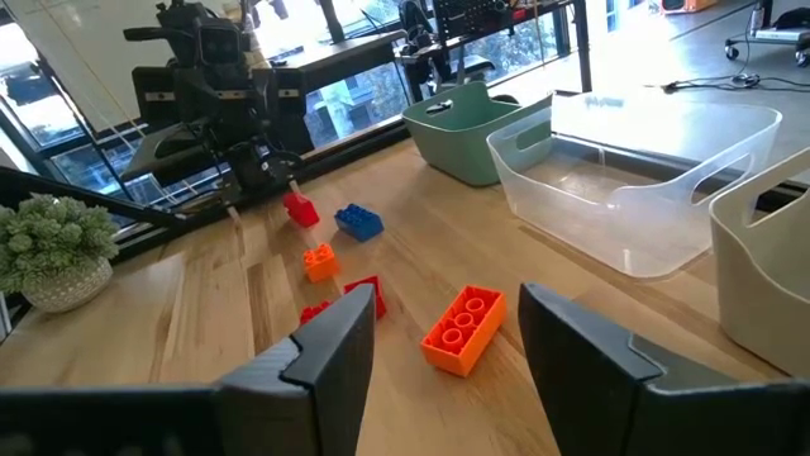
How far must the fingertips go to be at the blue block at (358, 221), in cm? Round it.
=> 37 centimeters.
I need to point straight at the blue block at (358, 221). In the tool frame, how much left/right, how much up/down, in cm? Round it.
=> 7 centimeters left, 10 centimeters down.
